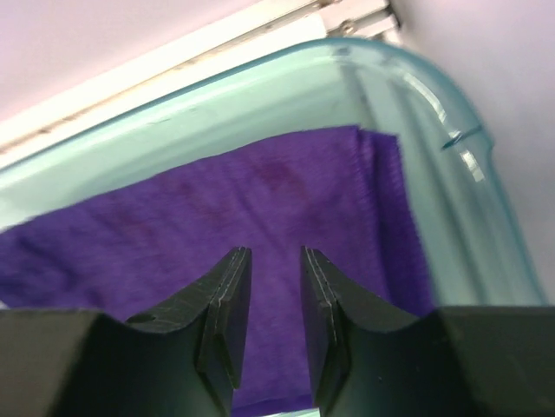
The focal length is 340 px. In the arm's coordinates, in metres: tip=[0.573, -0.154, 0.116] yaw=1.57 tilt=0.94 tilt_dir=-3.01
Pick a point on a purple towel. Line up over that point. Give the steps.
Purple towel: pixel (324, 188)
Where the gripper would land: (291, 243)
Gap right in the image ~ 0.022 m
Gap up in the image ~ 0.034 m
Image right, in the arm's axes = (cos(yaw), sin(yaw)) = (cos(1.57), sin(1.57)) = (0.001, 1.000)
Image up, in the arm's axes = (-sin(yaw), cos(yaw)) = (-1.000, 0.001)
Move = gap right * image right + gap up * image up = 0.022 * (0.001, 1.000) + 0.034 * (-1.000, 0.001) = (-0.034, 0.022) m
Target = tip + move = (0.573, -0.154) + (-0.034, 0.022) = (0.539, -0.132) m
Length of the move = sqrt((-0.034)**2 + 0.022**2) = 0.040 m
Lined up before moving (within 0.02 m)? 0.040 >= 0.02, so no
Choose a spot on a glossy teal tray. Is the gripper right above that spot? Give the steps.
Glossy teal tray: pixel (323, 82)
Where the gripper would land: (291, 243)
Gap right in the image ~ 0.020 m
Gap up in the image ~ 0.115 m
Image right, in the arm's axes = (cos(yaw), sin(yaw)) = (cos(1.57), sin(1.57)) = (0.001, 1.000)
Image up, in the arm's axes = (-sin(yaw), cos(yaw)) = (-1.000, 0.001)
Move = gap right * image right + gap up * image up = 0.020 * (0.001, 1.000) + 0.115 * (-1.000, 0.001) = (-0.115, 0.020) m
Target = tip + move = (0.573, -0.154) + (-0.115, 0.020) = (0.458, -0.134) m
Length of the move = sqrt((-0.115)**2 + 0.020**2) = 0.117 m
Lined up (within 0.02 m)? 0.117 >= 0.02, so no
